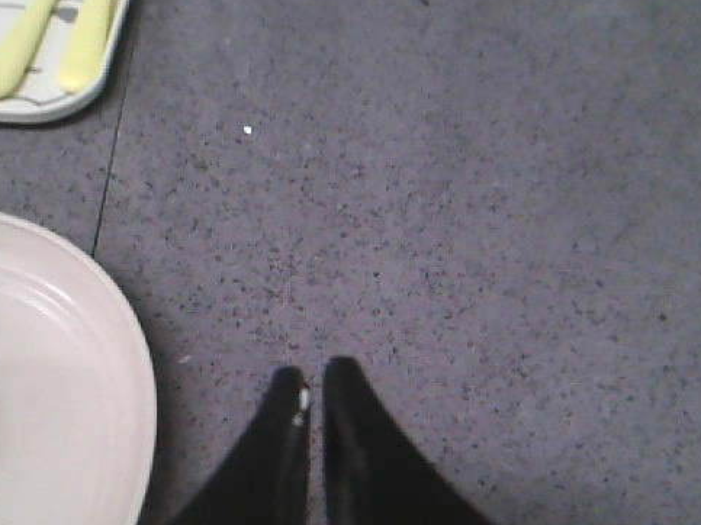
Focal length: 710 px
Of the surface at 338,416 and the surface at 67,428, the shallower in depth is the surface at 338,416.
The depth of the surface at 134,358 is 25.0 cm.
Of the surface at 510,350 and the surface at 246,522, nearest the camera position is the surface at 246,522.
